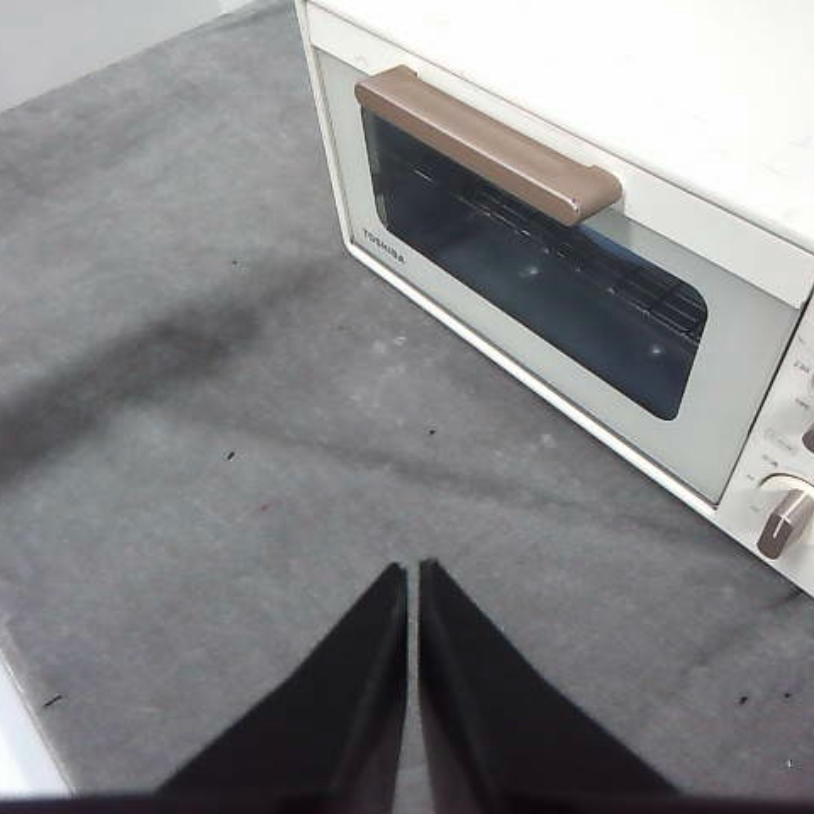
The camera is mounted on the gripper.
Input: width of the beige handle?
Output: 2.5 cm
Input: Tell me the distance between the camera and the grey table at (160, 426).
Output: 48.4 cm
